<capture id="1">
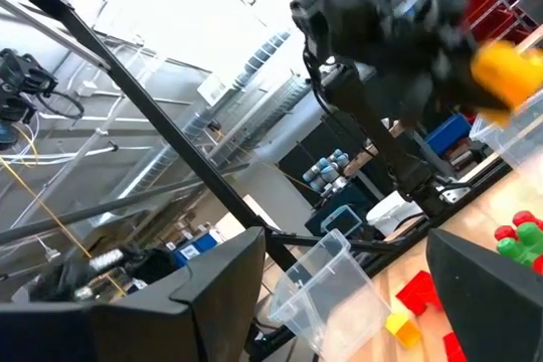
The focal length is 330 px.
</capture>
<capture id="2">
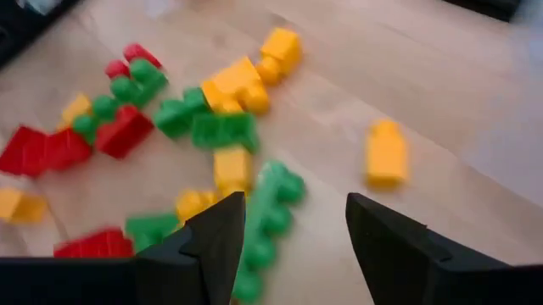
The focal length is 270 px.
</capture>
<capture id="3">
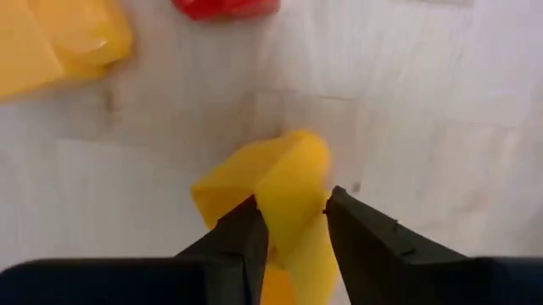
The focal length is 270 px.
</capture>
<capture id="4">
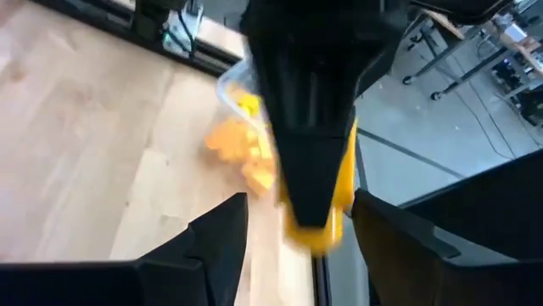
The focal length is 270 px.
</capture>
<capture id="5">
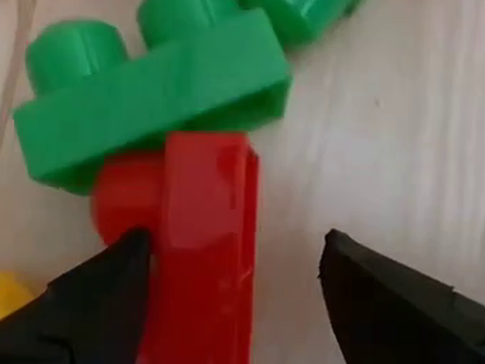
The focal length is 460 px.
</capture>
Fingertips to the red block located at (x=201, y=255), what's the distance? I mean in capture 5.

It measures 2.3 centimeters.

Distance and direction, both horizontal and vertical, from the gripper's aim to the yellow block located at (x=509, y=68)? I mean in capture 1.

Shift it 18.1 centimeters right and 4.9 centimeters up.

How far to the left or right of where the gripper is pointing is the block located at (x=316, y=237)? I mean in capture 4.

I'd say 0.7 centimeters right.

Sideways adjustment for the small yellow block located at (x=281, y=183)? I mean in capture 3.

About 0.8 centimeters left.

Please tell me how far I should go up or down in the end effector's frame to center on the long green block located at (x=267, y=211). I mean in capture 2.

You need 7.6 centimeters down.

